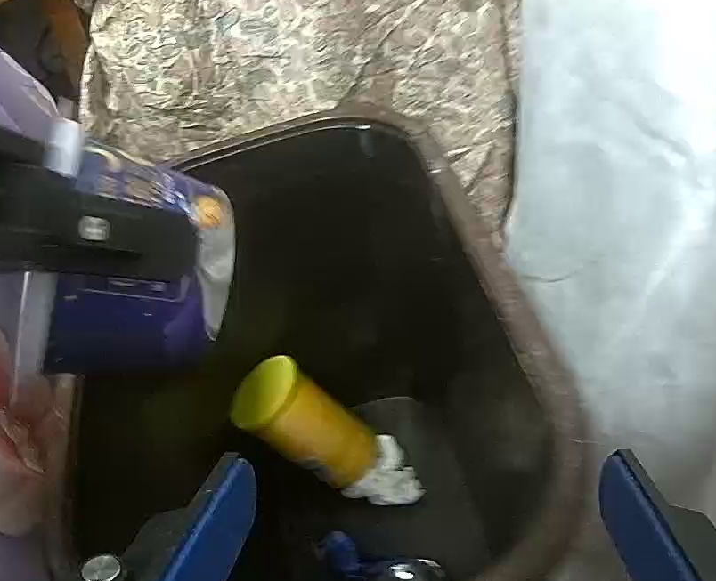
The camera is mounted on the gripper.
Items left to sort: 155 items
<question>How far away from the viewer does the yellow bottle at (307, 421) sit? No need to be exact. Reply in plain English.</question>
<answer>The depth of the yellow bottle at (307, 421) is 42 centimetres.</answer>
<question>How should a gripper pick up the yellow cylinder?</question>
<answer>Grip gently around its sides.</answer>
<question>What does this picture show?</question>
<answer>A gripper camera looks down into a dark bin holding a yellow cylinder and some crumpled white material, with a purple package held near the left edge.</answer>
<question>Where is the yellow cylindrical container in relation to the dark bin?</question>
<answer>The yellow container is inside the dark bin.</answer>
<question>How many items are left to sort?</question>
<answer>155 items</answer>
